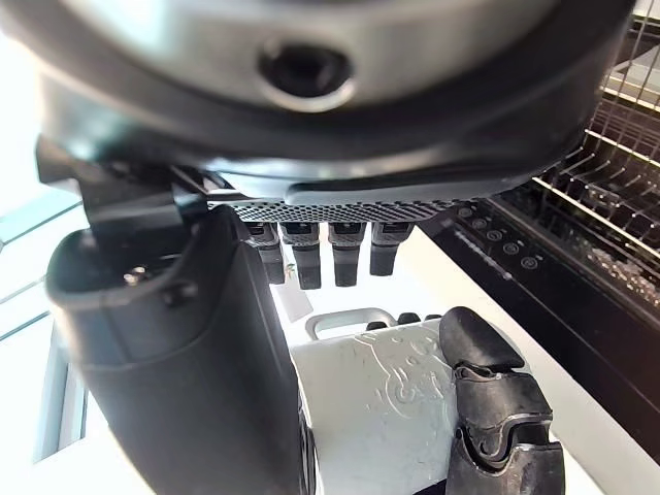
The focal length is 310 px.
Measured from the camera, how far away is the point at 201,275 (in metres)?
0.055

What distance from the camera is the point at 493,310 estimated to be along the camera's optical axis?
0.274m

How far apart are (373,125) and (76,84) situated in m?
0.042

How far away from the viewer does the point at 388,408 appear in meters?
0.111

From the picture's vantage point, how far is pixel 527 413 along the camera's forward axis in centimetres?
11.0

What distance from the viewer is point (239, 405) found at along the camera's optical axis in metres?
0.067

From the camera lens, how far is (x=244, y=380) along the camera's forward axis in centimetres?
6.7

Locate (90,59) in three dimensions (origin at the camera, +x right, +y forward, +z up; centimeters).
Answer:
(-3.1, 4.0, 2.6)

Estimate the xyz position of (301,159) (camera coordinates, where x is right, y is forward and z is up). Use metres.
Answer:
(-0.005, 0.052, 0.017)

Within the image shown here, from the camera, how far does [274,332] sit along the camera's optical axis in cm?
7.6

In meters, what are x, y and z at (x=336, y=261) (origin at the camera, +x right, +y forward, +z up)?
(0.004, 0.167, -0.001)

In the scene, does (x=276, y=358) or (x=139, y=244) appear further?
(x=276, y=358)

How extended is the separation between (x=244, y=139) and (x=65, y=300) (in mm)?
38

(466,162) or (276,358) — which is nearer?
(466,162)

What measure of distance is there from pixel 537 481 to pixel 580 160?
1.412ft

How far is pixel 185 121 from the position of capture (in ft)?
0.151

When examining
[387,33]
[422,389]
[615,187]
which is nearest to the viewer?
[387,33]

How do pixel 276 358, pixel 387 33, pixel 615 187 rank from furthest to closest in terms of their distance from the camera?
pixel 615 187 → pixel 276 358 → pixel 387 33

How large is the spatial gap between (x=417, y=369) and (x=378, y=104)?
10.1 cm

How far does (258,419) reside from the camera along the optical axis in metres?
0.072

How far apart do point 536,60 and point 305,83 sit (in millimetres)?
33

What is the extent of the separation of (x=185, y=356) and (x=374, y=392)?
0.254 ft

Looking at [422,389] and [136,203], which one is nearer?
[136,203]
